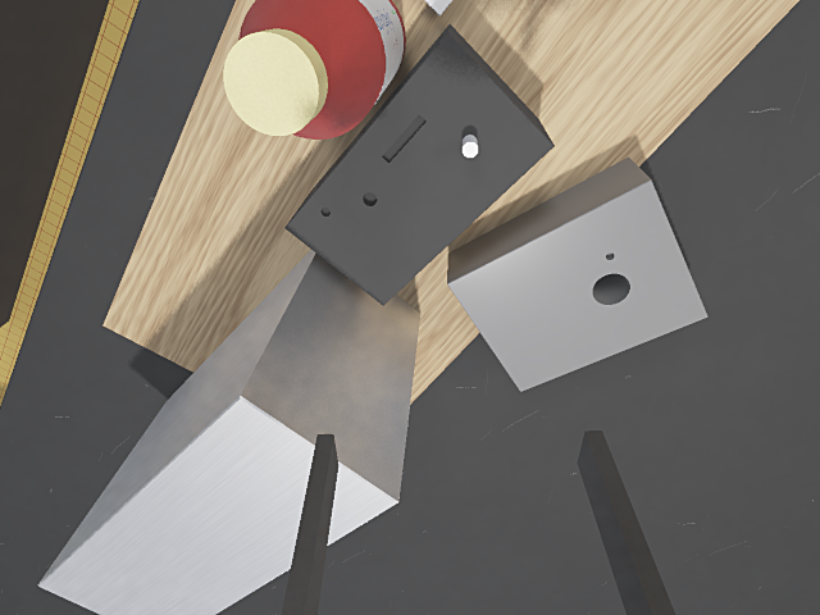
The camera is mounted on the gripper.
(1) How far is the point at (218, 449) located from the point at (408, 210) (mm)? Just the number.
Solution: 154
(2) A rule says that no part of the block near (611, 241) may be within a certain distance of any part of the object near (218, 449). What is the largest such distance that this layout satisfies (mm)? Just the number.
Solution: 44
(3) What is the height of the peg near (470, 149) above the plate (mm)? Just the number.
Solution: 14
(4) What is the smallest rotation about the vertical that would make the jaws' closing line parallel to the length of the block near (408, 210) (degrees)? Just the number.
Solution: 47
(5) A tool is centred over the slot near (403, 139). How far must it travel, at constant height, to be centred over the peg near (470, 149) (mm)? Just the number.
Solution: 34
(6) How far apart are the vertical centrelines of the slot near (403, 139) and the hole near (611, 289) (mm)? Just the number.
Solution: 157
